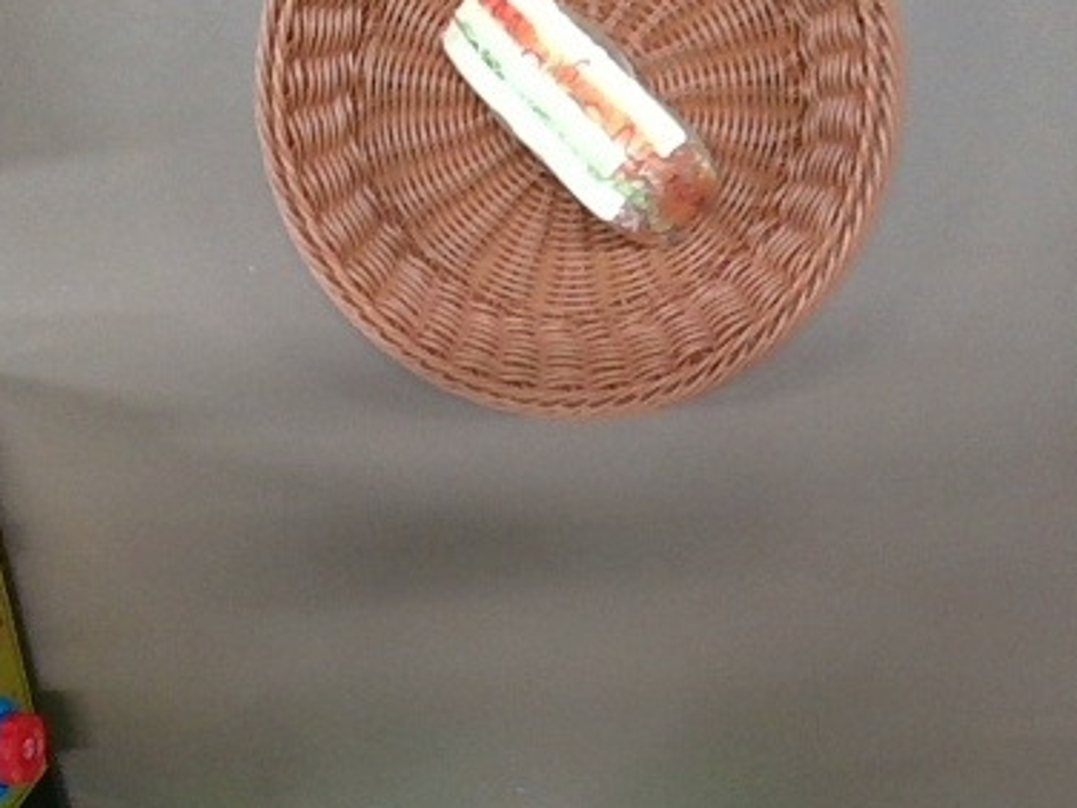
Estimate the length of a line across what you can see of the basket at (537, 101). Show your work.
True size: about 29.1 cm
Edge pixels: (259, 101), (895, 101)
Size in the image = 895 - 259 = 636 px
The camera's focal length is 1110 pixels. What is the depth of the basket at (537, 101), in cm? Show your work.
Depth = focal length * true size / size in the image = 1110 * 29.1 / 636 = 50.8 cm
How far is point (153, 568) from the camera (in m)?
0.662
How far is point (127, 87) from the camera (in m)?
0.563
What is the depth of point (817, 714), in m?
0.683
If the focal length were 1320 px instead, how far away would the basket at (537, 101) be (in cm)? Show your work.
Depth = focal length * true size / size in the image = 1320 * 29.1 / 636 = 60.4 cm
